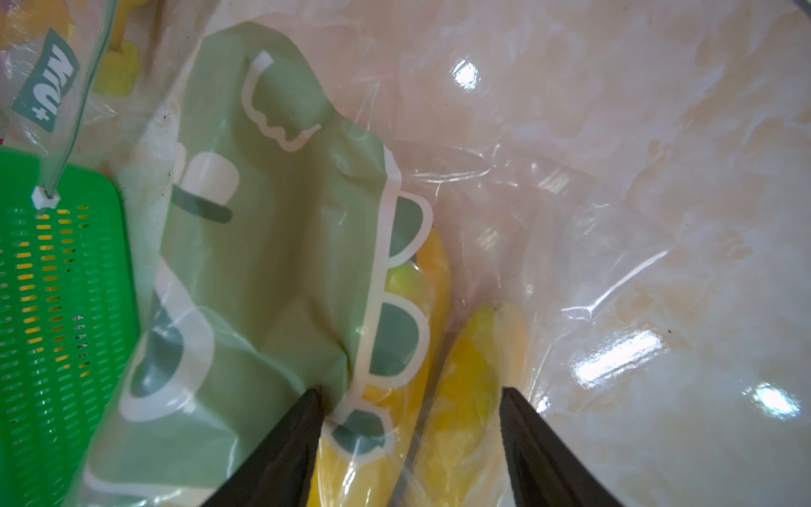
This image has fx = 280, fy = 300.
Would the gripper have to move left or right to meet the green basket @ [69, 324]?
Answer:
Left.
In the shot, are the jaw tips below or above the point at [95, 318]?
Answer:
Below.
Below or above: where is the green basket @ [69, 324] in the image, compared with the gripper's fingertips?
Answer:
Above.
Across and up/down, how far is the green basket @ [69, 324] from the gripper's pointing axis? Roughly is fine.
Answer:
Left: 27cm, down: 6cm.
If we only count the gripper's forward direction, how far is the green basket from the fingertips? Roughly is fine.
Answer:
Around 11cm.
